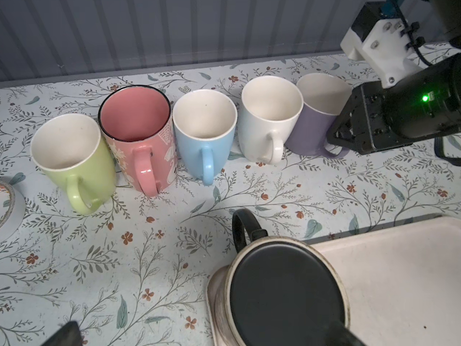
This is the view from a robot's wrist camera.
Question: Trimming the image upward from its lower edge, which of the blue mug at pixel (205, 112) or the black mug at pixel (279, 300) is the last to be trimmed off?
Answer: the blue mug

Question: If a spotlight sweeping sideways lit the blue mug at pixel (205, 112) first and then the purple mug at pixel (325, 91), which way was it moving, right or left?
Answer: right

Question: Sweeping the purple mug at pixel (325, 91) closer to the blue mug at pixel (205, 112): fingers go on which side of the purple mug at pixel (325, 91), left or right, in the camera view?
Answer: right

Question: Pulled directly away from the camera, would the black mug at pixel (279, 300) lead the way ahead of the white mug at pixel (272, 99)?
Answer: no

